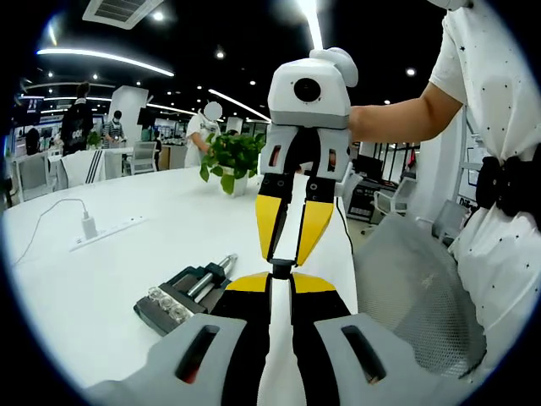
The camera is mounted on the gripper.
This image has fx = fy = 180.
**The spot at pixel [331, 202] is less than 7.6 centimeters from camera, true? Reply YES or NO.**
NO

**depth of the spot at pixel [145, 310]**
about 13.8 centimeters

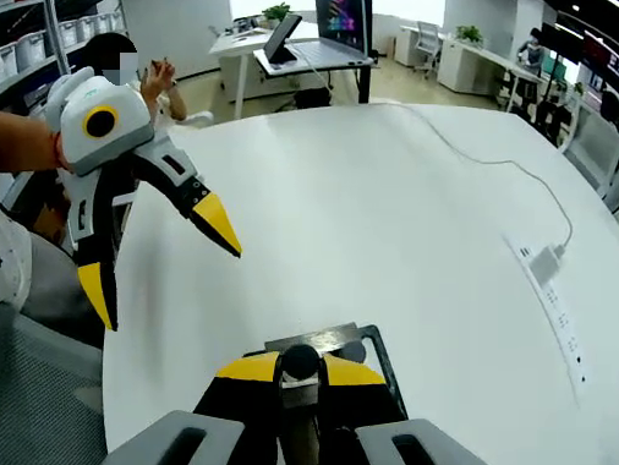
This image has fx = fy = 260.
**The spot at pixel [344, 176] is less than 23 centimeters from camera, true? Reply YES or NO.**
NO

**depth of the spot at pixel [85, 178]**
about 14.5 centimeters

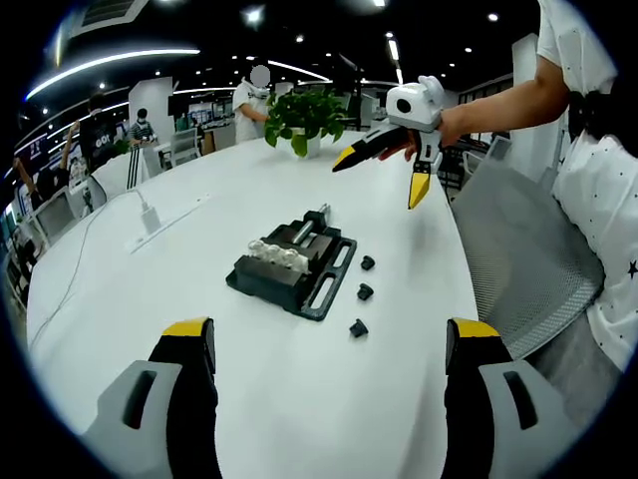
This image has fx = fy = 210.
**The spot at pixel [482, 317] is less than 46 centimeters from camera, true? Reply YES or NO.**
YES

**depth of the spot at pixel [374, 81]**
about 493.0 centimeters

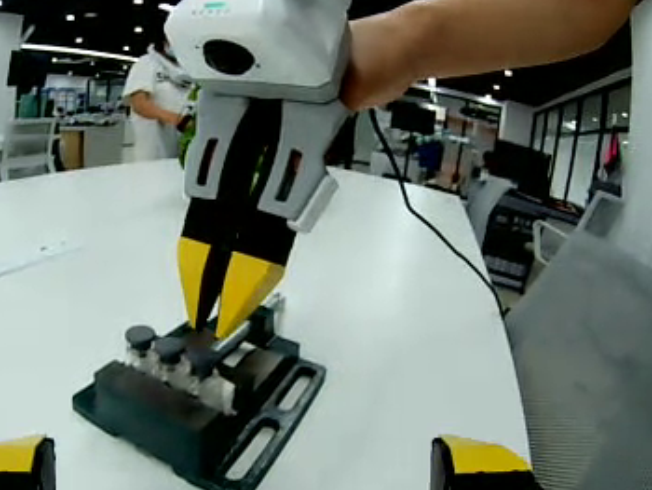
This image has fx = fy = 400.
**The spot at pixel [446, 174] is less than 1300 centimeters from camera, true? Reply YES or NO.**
YES

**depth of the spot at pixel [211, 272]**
about 19.5 centimeters

